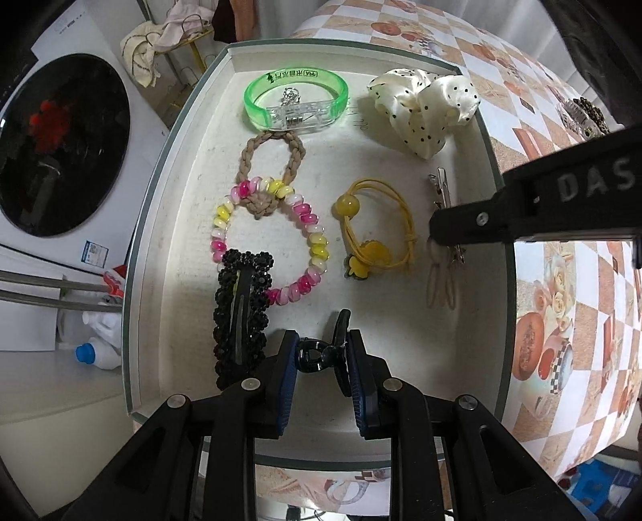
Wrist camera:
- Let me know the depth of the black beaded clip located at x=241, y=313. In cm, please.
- 12.2 cm
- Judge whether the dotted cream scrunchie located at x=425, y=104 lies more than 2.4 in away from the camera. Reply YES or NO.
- YES
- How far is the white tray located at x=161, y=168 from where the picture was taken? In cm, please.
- 11.8 cm
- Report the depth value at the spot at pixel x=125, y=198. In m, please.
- 0.606 m
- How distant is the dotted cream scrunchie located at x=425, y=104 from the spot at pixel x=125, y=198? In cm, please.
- 89.0 cm
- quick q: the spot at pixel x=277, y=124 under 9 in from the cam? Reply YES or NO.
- YES
